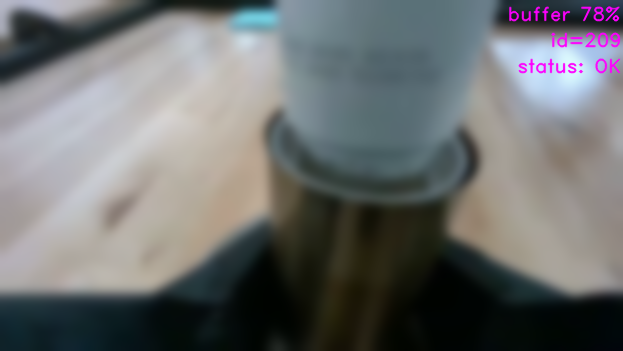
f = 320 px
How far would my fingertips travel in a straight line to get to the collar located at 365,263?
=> Around 4.9 cm to the collar located at 365,263.
